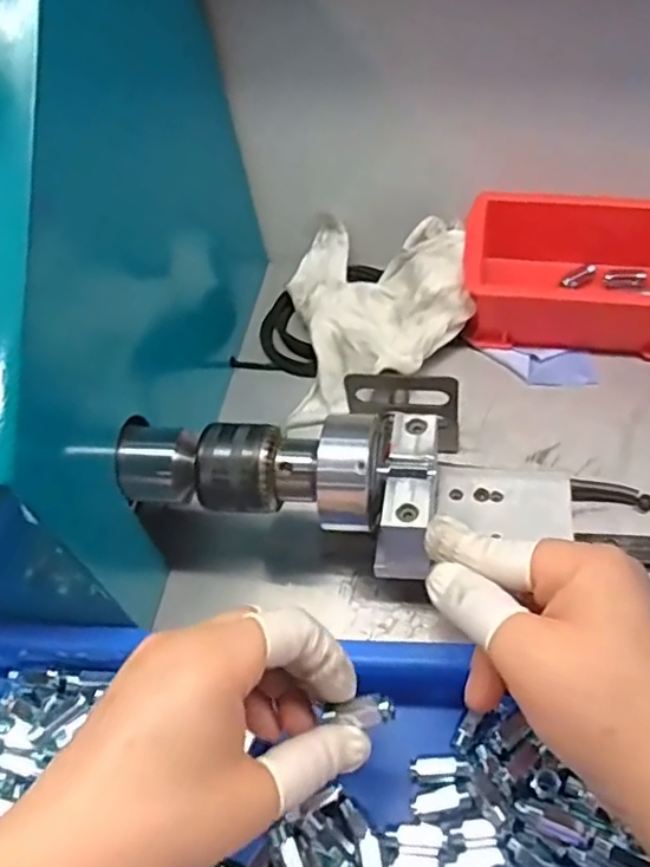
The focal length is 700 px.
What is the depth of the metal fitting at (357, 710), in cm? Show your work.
Edge pixels: (320, 723), (391, 702)
Actual span: about 2.9 cm
Apparent span = sqrt((391 - 320)^2 + (723 - 702)^2) = 74 px
Depth = focal length * actual span / apparent span = 700 * 2.9 / 74 = 27.4 cm
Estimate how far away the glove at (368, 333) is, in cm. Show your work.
Edge pixels: (328, 218), (327, 415)
Actual span: about 12.8 cm
Apparent span = sqrt((328 - 327)^2 + (415 - 218)^2) = 197 px
Depth = focal length * actual span / apparent span = 700 * 12.8 / 197 = 45.5 cm
